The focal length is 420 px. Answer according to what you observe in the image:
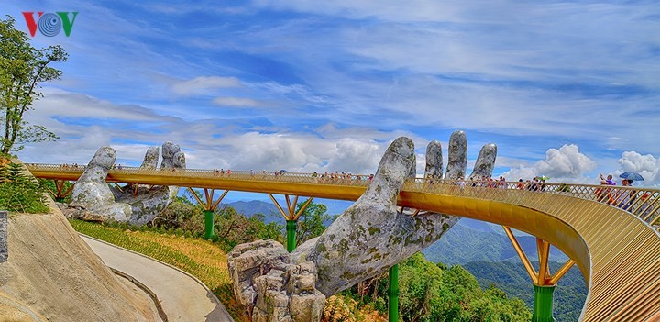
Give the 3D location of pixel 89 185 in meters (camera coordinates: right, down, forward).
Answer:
(-22.38, 2.30, 38.72)

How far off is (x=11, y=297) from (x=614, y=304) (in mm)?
13481

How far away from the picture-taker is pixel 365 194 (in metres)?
23.5

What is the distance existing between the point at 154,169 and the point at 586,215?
1516 inches

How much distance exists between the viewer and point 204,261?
29.6 metres

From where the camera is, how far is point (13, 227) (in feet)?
41.5

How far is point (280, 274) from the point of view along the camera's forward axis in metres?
20.5

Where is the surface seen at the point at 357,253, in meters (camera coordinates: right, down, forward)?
(1.50, 4.97, 22.36)

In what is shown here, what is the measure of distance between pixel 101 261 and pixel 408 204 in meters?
15.9

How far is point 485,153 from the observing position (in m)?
27.3

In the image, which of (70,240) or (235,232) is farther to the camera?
(235,232)

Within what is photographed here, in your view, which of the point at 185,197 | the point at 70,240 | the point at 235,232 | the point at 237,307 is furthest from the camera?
the point at 185,197

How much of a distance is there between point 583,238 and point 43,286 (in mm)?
14798

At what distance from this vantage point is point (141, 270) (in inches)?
972

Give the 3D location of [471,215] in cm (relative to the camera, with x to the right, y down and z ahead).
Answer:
(681, 260, 2003)

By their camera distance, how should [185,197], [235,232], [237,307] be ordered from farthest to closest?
[185,197] → [235,232] → [237,307]

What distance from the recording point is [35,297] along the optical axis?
38.5 feet

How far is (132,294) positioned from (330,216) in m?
30.9

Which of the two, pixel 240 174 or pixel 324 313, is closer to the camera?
pixel 324 313

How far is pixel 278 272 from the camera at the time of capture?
67.9 feet

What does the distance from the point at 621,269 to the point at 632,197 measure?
485 centimetres

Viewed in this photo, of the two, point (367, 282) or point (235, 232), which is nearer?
point (367, 282)

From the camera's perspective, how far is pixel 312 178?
29172 mm
